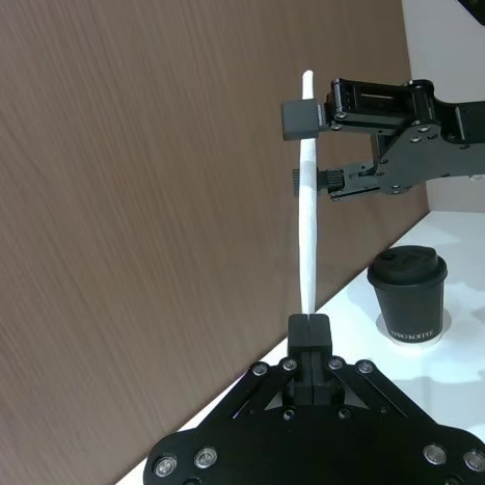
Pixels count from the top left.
Measured across, the cup comes to 7.3 centimetres.
Based on the photo, the length of the cup is estimated at 11.4 centimetres.
